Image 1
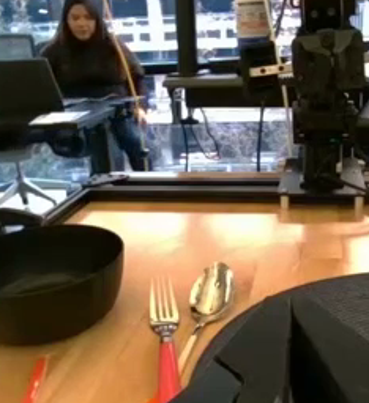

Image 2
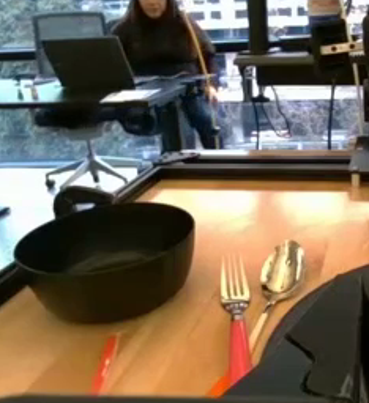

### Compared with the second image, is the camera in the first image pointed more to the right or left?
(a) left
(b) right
(b) right

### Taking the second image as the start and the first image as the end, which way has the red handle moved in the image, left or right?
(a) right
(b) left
(b) left

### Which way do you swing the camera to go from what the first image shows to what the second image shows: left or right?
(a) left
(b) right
(a) left

